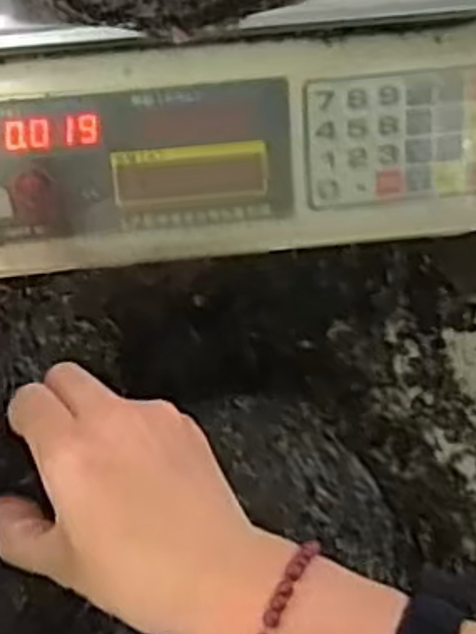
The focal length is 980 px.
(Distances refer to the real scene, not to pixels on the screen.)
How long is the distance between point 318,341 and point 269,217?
0.207 m

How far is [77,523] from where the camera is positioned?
0.379m

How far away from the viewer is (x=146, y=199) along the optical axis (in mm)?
539

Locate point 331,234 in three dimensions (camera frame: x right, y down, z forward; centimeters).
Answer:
(5.3, -4.8, 55.6)

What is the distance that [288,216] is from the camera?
1.802ft

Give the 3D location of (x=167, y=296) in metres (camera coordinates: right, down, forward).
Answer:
(-0.051, -0.016, 0.716)

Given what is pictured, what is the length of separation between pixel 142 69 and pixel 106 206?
0.081m

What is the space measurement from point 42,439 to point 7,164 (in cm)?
19.9

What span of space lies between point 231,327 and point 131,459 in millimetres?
352

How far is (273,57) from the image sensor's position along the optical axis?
1.670 feet

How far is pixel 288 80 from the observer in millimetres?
516

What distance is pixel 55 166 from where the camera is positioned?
0.528 meters

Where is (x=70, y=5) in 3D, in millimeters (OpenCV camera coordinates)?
(-80, -149, 456)

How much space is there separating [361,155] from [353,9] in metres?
0.086

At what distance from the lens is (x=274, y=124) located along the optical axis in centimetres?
52.6

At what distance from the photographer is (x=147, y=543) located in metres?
0.376

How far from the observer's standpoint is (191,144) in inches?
20.76
